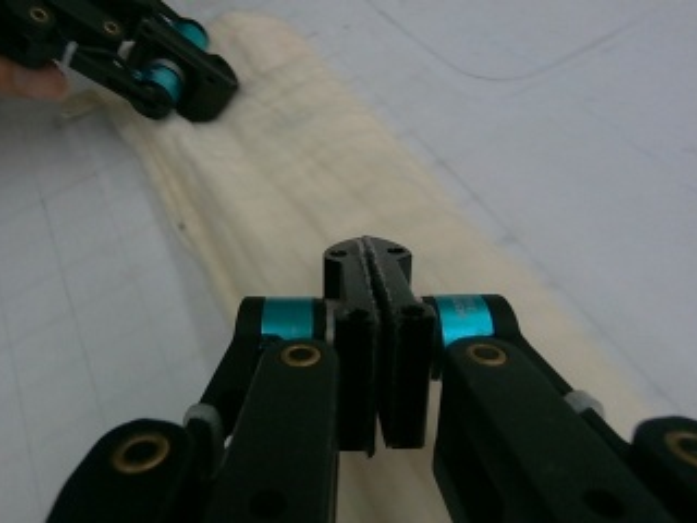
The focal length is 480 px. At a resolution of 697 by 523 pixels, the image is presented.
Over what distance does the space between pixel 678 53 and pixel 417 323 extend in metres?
0.193

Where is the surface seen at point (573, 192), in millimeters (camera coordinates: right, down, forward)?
(77, -24, 169)

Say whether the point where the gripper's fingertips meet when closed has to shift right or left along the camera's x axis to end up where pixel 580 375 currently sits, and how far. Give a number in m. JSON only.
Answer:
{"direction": "right", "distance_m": 0.065}

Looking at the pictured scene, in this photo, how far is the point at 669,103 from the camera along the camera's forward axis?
0.185 m

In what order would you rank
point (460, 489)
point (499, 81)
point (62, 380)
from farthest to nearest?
point (499, 81) → point (62, 380) → point (460, 489)

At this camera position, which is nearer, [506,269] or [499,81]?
[506,269]

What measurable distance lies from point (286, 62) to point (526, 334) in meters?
0.156

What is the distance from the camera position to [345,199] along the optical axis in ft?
0.575

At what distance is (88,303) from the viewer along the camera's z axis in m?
0.163

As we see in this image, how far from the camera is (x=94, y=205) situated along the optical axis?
185mm

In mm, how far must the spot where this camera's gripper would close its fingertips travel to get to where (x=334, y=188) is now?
74

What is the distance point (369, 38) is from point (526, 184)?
0.341ft

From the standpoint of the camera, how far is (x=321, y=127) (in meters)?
0.194

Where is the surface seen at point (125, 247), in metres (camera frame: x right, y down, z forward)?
(-0.085, -0.005, 0.174)

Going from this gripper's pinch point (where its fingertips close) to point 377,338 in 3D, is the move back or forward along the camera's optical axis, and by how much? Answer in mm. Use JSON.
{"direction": "back", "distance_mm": 30}

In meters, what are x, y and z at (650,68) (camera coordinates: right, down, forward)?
(0.118, -0.076, 0.194)

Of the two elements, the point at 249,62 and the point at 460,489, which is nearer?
the point at 460,489

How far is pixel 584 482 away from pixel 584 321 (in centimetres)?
10.7

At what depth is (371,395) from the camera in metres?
0.082

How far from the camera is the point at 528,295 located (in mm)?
152

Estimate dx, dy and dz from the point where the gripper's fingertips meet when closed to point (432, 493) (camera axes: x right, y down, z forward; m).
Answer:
(0.019, 0.047, -0.001)

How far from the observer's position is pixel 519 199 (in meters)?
0.170

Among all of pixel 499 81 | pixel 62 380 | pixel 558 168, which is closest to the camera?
pixel 62 380

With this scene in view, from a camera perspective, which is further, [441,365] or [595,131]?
[595,131]

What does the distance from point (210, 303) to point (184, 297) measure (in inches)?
0.41

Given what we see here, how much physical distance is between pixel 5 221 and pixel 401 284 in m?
0.182

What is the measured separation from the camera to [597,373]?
13.9cm
